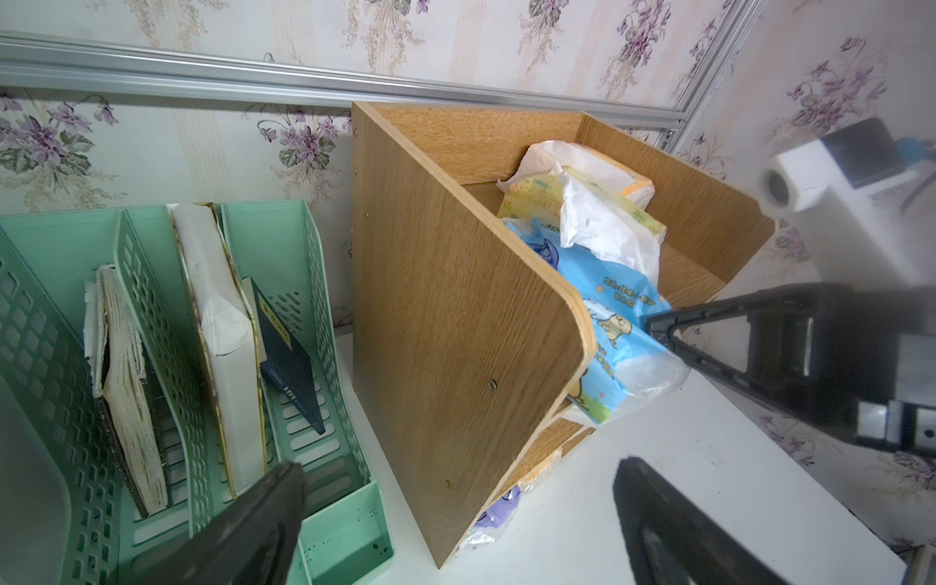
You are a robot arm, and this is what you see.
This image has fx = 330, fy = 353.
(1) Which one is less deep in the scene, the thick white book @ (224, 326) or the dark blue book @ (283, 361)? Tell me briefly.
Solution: It looks like the thick white book is nearer.
